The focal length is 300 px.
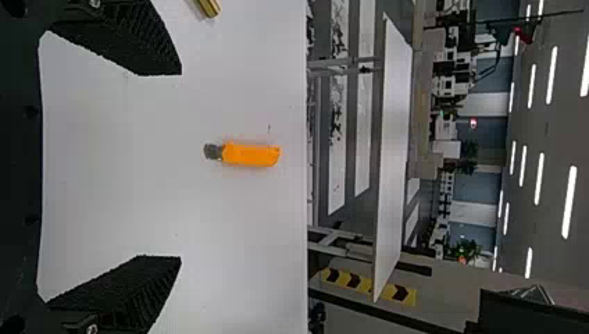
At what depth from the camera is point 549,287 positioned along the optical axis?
2.344 metres

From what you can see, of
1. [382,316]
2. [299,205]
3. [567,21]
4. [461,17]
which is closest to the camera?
[299,205]

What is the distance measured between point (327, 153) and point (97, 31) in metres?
2.464

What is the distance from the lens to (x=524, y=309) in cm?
140.1

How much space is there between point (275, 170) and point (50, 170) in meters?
0.340

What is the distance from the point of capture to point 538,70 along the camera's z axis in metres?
7.408

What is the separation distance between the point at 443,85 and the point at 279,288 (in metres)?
8.548

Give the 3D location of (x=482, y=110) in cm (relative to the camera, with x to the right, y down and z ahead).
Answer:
(694.6, -203.1, 1105.1)

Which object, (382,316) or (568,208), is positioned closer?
(382,316)

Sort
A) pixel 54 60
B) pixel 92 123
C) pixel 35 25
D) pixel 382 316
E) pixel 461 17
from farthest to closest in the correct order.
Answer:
1. pixel 461 17
2. pixel 382 316
3. pixel 92 123
4. pixel 54 60
5. pixel 35 25

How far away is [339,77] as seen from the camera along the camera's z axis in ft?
8.827

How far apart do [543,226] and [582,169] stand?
2.048m

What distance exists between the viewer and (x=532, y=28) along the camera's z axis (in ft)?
16.297

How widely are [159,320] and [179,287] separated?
41 millimetres

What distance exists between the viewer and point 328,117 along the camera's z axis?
2.528m

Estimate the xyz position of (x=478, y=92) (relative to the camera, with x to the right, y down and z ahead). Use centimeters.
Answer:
(679.3, -270.0, 1105.1)

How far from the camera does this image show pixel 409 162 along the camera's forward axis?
6189 mm

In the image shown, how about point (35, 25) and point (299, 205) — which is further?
point (299, 205)

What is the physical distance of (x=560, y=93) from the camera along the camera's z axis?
5.806 m

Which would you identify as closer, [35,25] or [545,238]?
[35,25]

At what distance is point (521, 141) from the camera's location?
28.608 ft

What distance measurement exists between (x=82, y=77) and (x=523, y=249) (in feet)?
31.398

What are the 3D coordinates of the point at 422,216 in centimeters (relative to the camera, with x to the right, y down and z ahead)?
(383.0, 151.7, 897.0)
